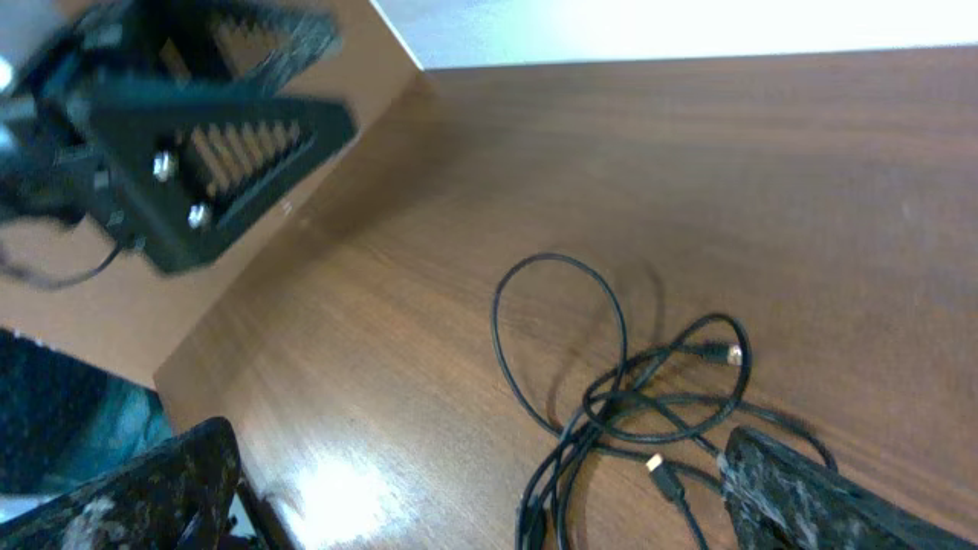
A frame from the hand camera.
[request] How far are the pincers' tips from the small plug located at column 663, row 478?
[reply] 12.6 inches
